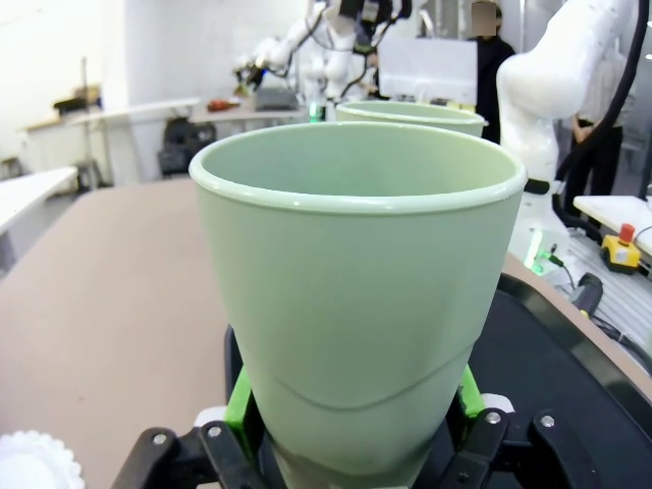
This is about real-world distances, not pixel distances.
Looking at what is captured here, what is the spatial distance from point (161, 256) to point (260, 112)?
1.524 metres

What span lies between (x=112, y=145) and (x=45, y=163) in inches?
34.53

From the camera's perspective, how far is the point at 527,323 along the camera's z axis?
0.276 m

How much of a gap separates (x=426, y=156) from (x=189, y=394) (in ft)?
0.645

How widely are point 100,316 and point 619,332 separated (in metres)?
0.679

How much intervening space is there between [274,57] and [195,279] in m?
1.720

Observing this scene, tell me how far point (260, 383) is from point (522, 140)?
1.987ft

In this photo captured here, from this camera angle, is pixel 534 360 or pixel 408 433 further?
pixel 534 360

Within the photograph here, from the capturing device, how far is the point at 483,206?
0.190 feet

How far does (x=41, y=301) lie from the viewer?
0.288 m

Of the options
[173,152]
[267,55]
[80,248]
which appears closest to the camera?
[80,248]

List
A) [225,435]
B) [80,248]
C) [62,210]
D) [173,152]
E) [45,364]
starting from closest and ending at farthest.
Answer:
[225,435] → [45,364] → [80,248] → [173,152] → [62,210]

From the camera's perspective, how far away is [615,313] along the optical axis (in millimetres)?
506

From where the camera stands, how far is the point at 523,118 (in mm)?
528

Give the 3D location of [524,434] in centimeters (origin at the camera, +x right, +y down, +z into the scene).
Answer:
(5.6, 5.2, 8.6)

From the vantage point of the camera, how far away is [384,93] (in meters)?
2.070

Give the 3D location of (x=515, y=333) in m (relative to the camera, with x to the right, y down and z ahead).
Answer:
(0.151, 0.066, 0.265)

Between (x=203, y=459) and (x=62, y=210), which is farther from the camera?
(x=62, y=210)

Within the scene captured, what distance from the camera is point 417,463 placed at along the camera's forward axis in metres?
0.109

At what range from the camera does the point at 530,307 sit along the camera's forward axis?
0.958ft

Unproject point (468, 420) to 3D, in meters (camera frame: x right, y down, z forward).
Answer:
(0.043, 0.051, 0.100)

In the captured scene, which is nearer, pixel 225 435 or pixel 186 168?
pixel 225 435

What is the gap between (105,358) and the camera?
234 mm
